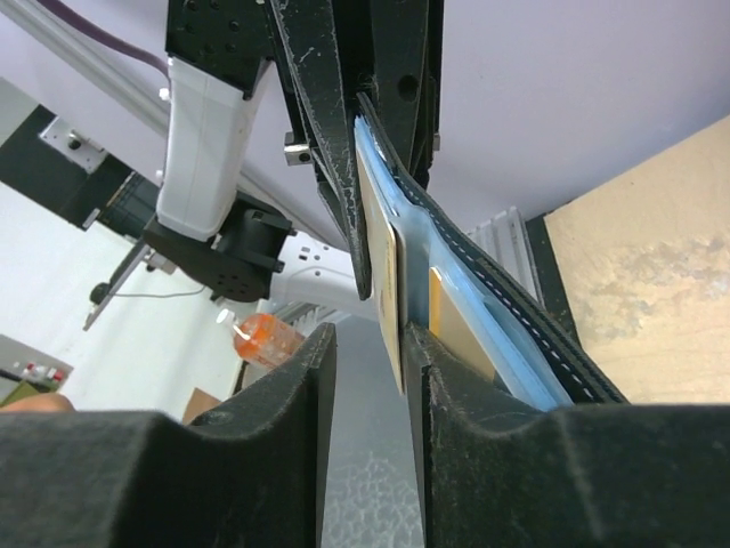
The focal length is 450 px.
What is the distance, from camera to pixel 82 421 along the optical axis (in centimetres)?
3.4

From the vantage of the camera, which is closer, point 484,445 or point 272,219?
point 484,445

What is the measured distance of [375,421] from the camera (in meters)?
0.691

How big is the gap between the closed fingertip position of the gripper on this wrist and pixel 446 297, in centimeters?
3.7

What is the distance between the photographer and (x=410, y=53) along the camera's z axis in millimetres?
165

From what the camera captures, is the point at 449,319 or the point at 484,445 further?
the point at 449,319

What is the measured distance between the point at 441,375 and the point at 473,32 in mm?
572

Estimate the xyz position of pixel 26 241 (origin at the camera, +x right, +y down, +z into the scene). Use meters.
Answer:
(-1.865, -0.208, 2.384)

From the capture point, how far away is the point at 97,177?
1042 mm

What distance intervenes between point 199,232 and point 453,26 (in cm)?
39.8

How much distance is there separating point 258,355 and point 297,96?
27.71 inches

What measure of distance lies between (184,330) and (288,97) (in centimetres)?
296.6

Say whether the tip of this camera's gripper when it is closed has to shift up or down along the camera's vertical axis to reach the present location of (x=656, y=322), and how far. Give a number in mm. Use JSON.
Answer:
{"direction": "down", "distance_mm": 30}

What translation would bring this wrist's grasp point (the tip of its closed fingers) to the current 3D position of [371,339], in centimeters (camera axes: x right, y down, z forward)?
(-0.1, 9.3, 67.0)

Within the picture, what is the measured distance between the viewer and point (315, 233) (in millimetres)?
821

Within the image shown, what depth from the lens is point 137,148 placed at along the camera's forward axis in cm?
90.7

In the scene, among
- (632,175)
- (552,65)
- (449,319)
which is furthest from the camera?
(632,175)

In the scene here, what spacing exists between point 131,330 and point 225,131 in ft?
8.822

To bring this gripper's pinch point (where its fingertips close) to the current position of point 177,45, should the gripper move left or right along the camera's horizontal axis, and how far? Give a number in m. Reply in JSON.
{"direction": "left", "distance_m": 0.116}

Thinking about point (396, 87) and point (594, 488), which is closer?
point (594, 488)

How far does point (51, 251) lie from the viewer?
8.064 feet

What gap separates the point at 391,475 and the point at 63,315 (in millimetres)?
2448

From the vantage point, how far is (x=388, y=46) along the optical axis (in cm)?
16.3

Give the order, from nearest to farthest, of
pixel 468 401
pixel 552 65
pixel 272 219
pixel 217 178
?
pixel 468 401, pixel 217 178, pixel 272 219, pixel 552 65

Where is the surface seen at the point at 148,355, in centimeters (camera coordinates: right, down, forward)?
(-133.0, 44.8, 264.4)

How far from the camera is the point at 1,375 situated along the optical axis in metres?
2.089

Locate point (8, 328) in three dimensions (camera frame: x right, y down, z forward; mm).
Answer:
(-1795, 237, 2179)
